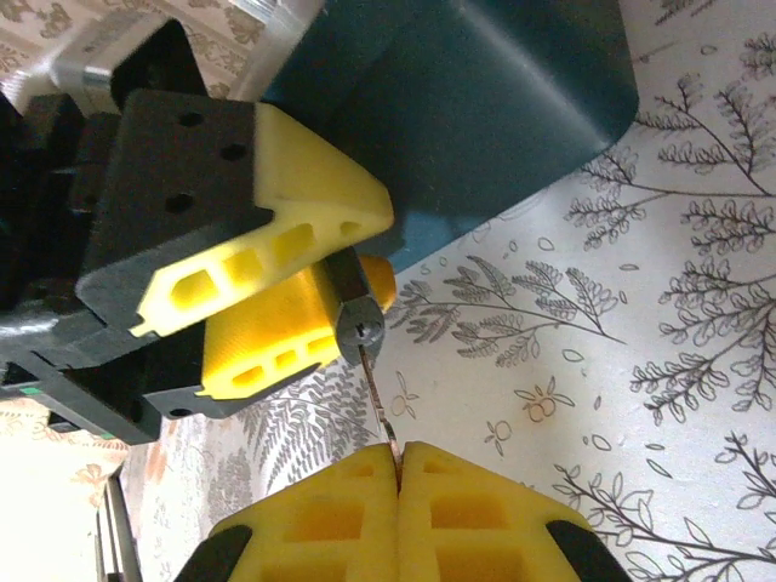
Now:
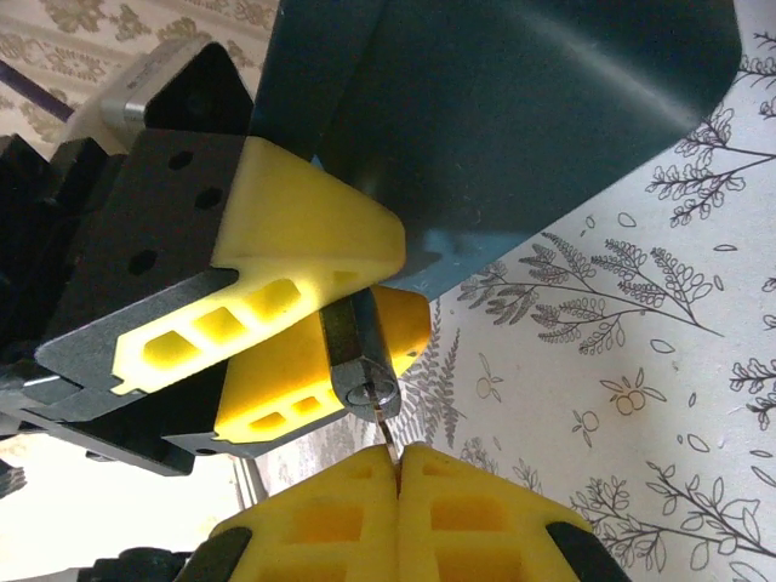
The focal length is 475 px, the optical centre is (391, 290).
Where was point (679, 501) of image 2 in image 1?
[582, 499]
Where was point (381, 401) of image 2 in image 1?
moved
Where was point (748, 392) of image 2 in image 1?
[645, 392]
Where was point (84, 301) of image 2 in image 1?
moved
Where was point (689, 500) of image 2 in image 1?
[591, 497]
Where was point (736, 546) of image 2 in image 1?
[632, 536]
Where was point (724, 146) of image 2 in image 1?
[630, 183]
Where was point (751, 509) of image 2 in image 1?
[645, 500]
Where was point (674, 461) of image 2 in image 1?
[579, 461]
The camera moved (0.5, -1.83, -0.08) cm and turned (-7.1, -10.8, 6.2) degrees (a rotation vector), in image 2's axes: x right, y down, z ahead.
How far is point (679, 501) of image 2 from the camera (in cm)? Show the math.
Same point in image 1: (582, 499)
Lens distortion: small
Without the rotation = (582, 499) rotated by (7.1, 10.8, -6.2) degrees = (705, 422)
Parallax in y = 422 − 501 = -79 px
Pixels from centre = 422 − 290 = 132 px
Depth = (focal length × move down − pixels from centre × move ahead) / parallax = (475 × (-1.83) − 132 × (-0.08)) / (-79) = (-869.25 − (-10.56)) / (-79) = -858.69 / (-79) = 10.9 cm
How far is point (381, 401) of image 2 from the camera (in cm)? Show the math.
Same point in image 1: it moved, so can't triangulate
Depth ≈ 10.2 cm
